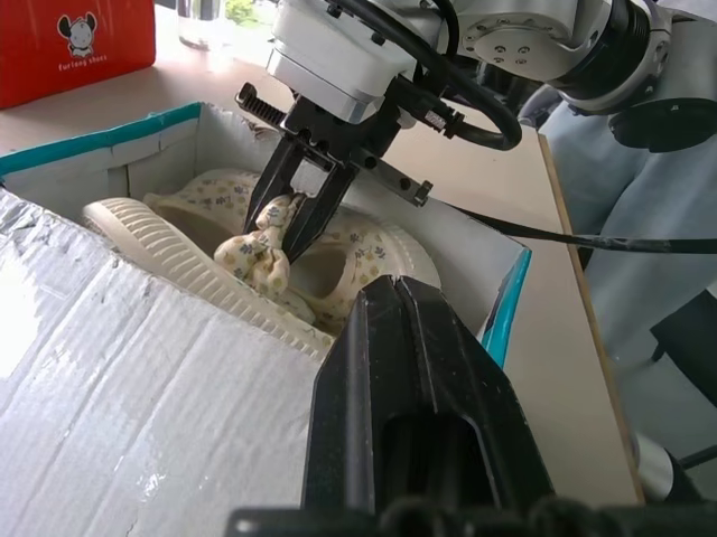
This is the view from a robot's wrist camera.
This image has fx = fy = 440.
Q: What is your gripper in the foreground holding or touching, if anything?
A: Nothing that can be seen
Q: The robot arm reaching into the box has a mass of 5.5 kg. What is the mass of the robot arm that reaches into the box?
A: The robot arm has a mass of 5.5 kg.
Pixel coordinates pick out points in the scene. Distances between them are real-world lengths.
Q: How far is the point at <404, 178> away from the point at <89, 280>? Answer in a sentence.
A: They're about 14.9 centimetres apart.
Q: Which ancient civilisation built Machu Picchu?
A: The Inca
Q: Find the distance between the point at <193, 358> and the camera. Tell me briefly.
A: 13.3 centimetres.
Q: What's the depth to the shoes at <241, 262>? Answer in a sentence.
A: I'd estimate 20.2 centimetres.
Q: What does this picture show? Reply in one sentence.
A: A robot arm is reaching its black gripper into an open box that holds a pair of cream floral shoes.
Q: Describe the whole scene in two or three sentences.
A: An open cardboard box with teal edging sits on a light tabletop, with a pair of cream, floral-patterned shoes inside. A white and black robot arm reaches in from above and grips the fabric bow on a shoe, while another black gripper is in the foreground. A red box with a cartoon animal logo stands at the upper left, and someone in light blue trousers is at the right.
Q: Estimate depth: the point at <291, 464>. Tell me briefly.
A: 12.0 centimetres or so.
